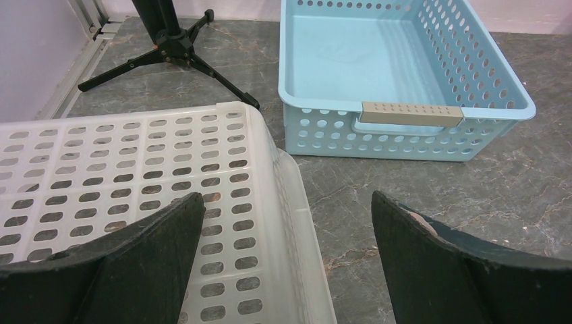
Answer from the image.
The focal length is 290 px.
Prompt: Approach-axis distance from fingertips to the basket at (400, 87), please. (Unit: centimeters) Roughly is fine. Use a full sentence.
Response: For the fingertips to be even with the basket at (400, 87), the arm must advance 22 cm.

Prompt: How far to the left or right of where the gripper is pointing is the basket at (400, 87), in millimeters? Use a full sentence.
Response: To be in line with the basket at (400, 87), the fingertips should slide 140 mm to the right.

